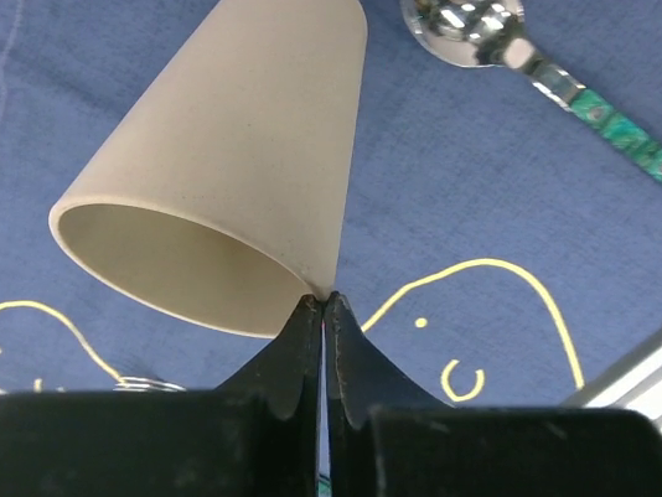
### For this image, determine the depth of the beige cup near 234,143. [inches] Round it. Reply in plain English.
The z-distance from the camera to the beige cup near 234,143 is 5 inches.

### So how far away from us is the spoon near 533,52 in this picture (inches)? Round it. Reply in plain English.
The spoon near 533,52 sits 9 inches from the camera.

### the spot at pixel 598,27 or the blue mat near 477,191 nearer to camera
Reply in plain English.
Between the spot at pixel 598,27 and the blue mat near 477,191, the lens is nearest to the spot at pixel 598,27.

### Which is at a greater distance from the camera, the spot at pixel 557,304 or the spot at pixel 557,79? Reply in plain English.
For the spot at pixel 557,304 versus the spot at pixel 557,79, the deeper object is the spot at pixel 557,304.

